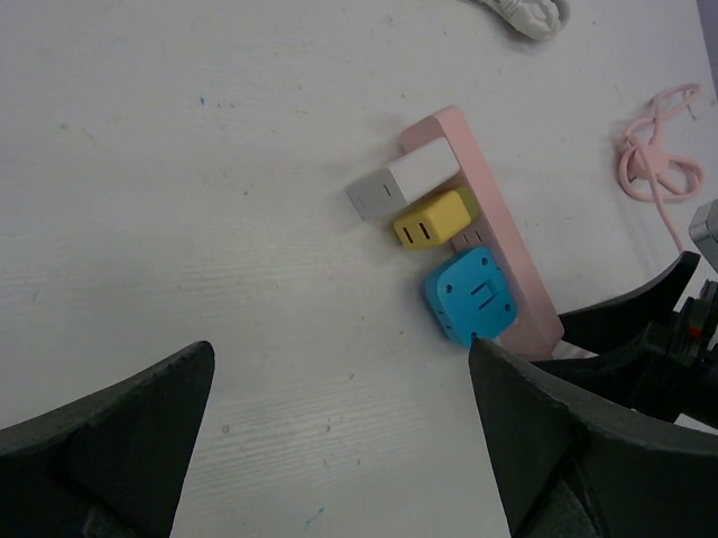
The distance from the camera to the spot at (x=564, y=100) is 0.456 m.
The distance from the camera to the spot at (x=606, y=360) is 0.263 m.
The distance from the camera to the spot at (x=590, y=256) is 0.437 m.
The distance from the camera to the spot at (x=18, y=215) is 0.218 m.
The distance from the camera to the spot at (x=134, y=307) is 0.237 m.
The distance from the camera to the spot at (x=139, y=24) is 0.260 m.
